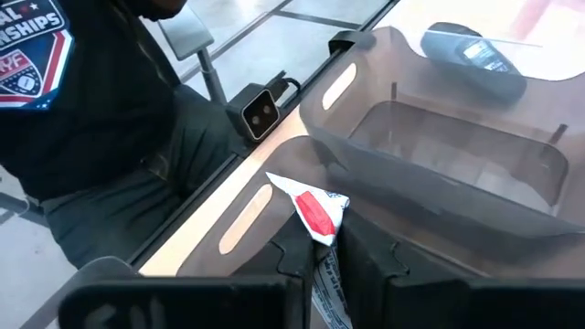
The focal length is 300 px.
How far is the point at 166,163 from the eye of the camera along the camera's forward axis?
655 millimetres

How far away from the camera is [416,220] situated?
0.226 meters

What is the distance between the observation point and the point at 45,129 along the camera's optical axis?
491 millimetres

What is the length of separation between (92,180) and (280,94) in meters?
0.467

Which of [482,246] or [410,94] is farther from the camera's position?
[410,94]

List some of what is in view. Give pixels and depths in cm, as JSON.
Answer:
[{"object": "dark shirt", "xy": [91, 109], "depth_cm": 52.7}]

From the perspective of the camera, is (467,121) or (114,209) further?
(114,209)

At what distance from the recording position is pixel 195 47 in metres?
0.700

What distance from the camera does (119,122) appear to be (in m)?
0.569

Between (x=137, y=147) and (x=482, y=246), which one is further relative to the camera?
(x=137, y=147)

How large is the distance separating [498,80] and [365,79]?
115 mm

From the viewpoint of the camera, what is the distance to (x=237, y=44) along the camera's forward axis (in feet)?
7.592

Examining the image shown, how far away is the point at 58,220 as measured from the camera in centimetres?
60.0

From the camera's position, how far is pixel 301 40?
2.140 m

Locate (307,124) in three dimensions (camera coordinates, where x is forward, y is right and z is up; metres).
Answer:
(0.226, 0.011, 0.032)

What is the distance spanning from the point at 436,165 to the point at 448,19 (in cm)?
26.2

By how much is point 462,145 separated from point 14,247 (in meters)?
1.810

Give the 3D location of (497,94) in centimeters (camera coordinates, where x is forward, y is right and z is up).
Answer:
(26.0, 18.1, 6.4)
